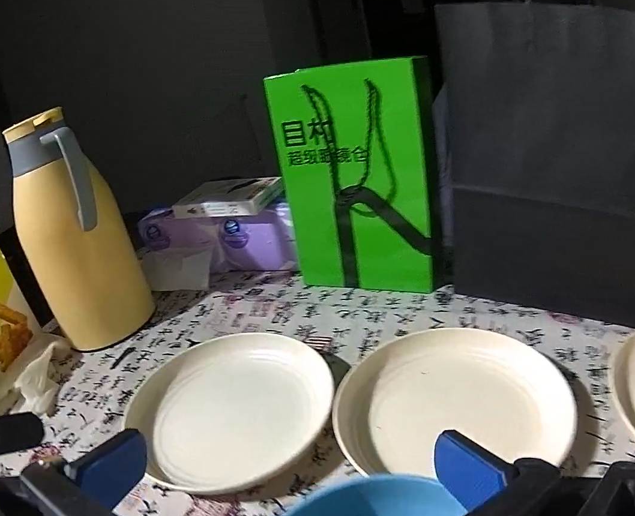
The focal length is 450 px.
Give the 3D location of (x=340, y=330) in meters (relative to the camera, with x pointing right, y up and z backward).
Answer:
(0.027, -0.083, -0.509)

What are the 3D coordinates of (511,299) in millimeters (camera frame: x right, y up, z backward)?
(233, -43, -499)

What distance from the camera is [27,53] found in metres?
2.82

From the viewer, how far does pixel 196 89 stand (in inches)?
112.95

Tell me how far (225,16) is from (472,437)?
2932 mm

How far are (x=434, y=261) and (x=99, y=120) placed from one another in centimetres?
330.1

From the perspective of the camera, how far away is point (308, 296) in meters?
0.59

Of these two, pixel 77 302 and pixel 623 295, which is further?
pixel 77 302

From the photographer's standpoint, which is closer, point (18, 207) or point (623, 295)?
point (623, 295)

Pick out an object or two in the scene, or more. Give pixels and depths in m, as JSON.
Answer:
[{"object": "black paper bag", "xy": [562, 165], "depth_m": 0.406}, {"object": "blue bowl", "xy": [364, 513], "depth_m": 0.246}, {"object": "green bag", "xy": [355, 183], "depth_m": 0.527}]

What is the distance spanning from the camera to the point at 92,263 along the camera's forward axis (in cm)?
52.1

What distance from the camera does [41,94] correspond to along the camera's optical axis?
3.00m

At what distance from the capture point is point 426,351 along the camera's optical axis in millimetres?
436

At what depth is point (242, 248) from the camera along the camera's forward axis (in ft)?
2.16

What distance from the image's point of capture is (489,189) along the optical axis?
18.22 inches

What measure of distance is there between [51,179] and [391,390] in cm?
46.0

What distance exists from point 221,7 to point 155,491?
293.7 cm
